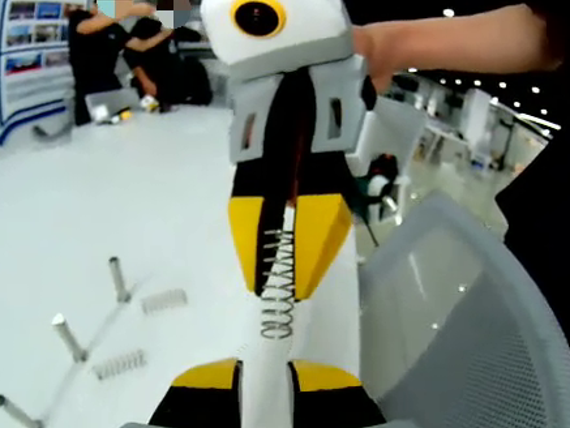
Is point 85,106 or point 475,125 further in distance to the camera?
point 475,125

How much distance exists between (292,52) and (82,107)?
1445 mm

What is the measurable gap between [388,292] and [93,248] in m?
0.41

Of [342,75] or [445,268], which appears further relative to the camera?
[445,268]

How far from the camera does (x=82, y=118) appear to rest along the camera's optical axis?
106.4cm

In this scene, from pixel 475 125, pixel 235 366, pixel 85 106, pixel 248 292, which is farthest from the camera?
pixel 475 125

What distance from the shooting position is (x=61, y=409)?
129mm

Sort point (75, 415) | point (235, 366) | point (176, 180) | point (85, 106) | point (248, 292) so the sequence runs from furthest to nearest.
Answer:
point (85, 106), point (176, 180), point (248, 292), point (75, 415), point (235, 366)

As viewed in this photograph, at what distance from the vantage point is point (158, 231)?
0.39 meters

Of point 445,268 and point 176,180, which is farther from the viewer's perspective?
point 176,180

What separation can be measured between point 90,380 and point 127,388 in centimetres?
3.7

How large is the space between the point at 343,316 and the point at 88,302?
0.29 metres

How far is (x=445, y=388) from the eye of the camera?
0.607ft

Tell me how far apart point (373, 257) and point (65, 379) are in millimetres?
405

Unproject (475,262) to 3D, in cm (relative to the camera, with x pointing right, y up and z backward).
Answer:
(19.7, -4.6, -23.3)

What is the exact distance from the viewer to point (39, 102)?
4.740ft

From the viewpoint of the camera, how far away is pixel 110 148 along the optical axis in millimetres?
722

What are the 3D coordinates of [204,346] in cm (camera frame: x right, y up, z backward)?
(-7.5, -12.6, -23.4)

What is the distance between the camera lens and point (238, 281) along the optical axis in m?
0.32

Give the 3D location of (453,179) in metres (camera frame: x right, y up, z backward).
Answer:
(2.935, 0.634, -4.162)

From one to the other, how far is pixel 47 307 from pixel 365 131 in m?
0.35

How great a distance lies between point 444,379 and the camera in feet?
0.63

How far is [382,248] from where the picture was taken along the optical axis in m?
0.38
